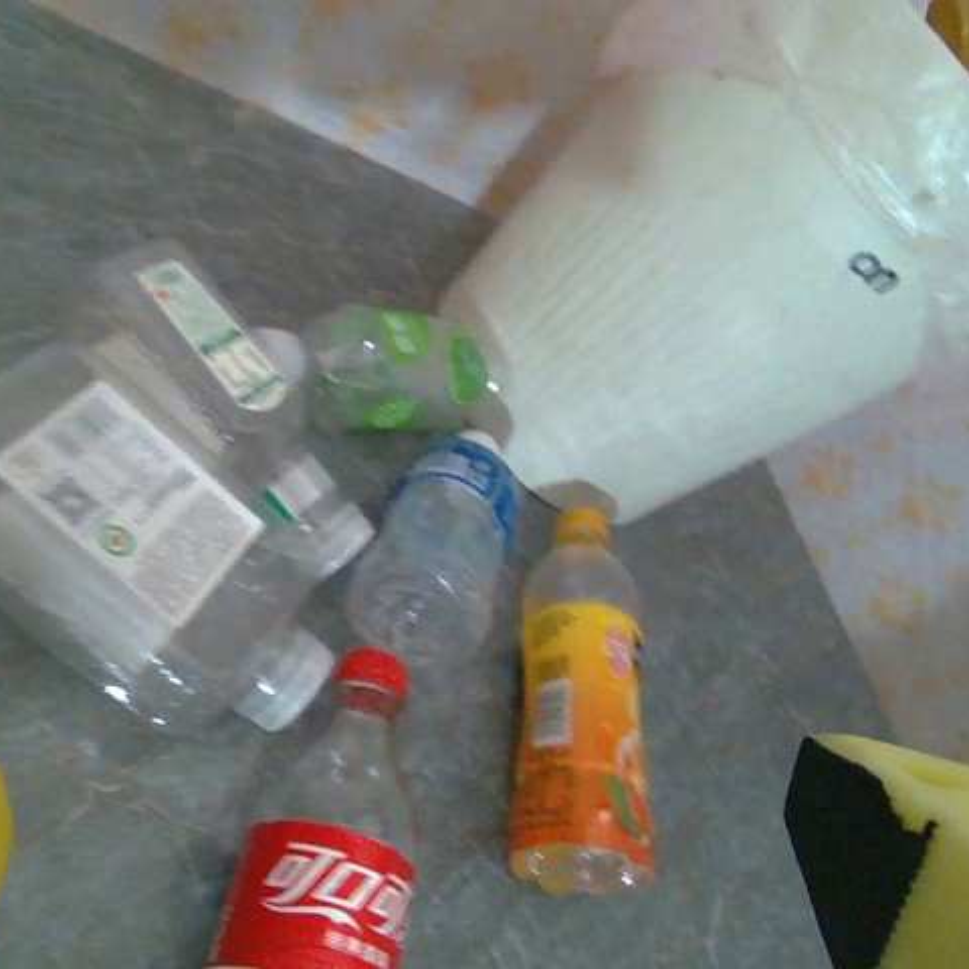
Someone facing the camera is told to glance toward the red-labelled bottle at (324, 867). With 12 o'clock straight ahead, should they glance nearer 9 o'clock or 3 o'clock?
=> 3 o'clock
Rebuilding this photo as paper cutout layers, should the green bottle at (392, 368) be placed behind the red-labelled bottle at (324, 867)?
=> Yes
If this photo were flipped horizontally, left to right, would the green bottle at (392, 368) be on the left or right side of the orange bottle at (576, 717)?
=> Right
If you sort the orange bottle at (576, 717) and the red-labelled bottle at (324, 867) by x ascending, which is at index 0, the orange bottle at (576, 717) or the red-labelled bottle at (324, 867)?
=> The red-labelled bottle
